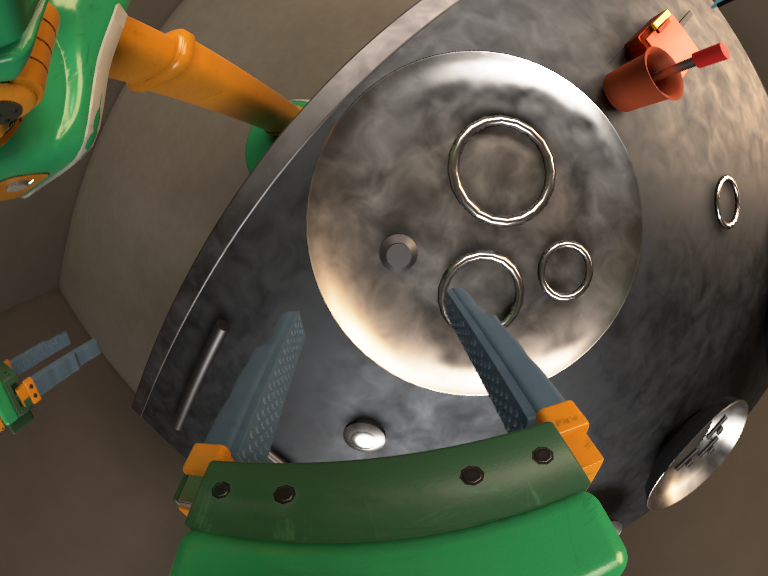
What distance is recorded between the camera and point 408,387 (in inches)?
19.46

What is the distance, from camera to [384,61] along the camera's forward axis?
351 mm

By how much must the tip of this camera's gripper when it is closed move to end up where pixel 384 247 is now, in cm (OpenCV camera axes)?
(0.6, -6.7, 23.1)

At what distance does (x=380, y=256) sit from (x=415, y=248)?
48 mm

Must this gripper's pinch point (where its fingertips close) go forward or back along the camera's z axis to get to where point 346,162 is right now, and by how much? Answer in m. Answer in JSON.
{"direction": "forward", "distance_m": 0.203}

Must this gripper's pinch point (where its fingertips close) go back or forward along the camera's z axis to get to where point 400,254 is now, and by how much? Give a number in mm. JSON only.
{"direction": "forward", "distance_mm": 220}

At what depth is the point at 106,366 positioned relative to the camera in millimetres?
1611

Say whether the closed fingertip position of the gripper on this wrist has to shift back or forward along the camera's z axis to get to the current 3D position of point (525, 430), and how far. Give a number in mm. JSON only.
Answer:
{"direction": "back", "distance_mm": 111}

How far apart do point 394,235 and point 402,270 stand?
48 mm

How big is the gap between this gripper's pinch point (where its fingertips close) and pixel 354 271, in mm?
256

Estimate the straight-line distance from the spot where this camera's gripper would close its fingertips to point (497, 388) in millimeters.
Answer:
87

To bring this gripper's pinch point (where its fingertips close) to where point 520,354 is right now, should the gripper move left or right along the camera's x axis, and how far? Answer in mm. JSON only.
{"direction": "right", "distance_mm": 54}

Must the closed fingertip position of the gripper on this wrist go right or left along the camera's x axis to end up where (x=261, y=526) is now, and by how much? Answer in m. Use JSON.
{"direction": "left", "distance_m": 0.017}

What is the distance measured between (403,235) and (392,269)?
0.048 meters

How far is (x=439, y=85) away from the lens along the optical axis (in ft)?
1.084

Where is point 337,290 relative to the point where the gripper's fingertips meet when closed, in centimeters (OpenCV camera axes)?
(-5.8, -1.1, 24.9)

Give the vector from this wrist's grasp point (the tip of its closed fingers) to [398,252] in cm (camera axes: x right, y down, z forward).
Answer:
(2.4, -5.9, 21.9)

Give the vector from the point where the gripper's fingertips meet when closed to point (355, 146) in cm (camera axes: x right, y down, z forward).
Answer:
(-3.1, -19.6, 19.6)

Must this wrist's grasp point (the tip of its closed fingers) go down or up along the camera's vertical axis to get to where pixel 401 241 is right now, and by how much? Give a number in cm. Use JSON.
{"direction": "up", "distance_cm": 7.5}

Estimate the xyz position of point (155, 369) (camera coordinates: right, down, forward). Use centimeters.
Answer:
(-53.2, 19.0, 55.7)
